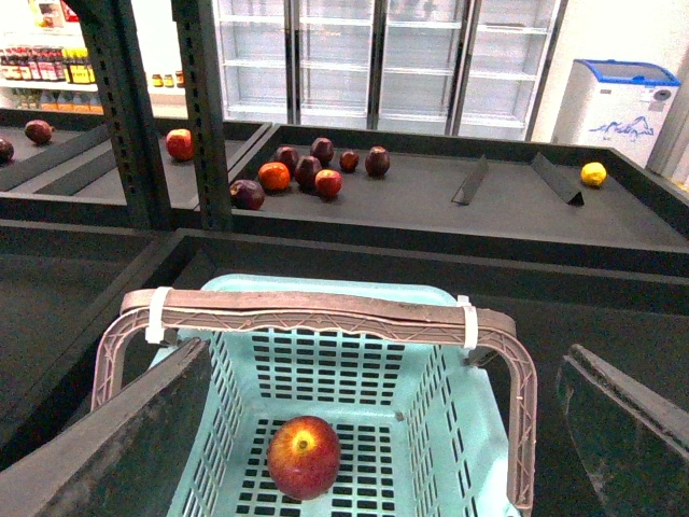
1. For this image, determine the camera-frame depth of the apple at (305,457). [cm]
42.8cm from the camera.
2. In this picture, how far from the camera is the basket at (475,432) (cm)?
Its depth is about 33.4cm.
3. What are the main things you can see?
Basket, fruit, dark display bins, shelves, bottles, white freezer
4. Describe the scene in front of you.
You are looking at what seems to be a shop, with a pale green slatted basket holding a single round red and orange fruit in the foreground. Beyond it are dark display bins with a few scattered fruits, mostly red and dark purple with one yellow. At the back are mostly empty white shelves behind glass, some bottles on the left and a white freezer with a blue top on the right.
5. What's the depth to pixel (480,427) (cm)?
Pixel (480,427) sits about 32.5cm away.
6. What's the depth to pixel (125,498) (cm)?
Roughly 6.9cm.
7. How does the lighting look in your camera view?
The background shelves are very bright and washed out, while the display bins look very dark.
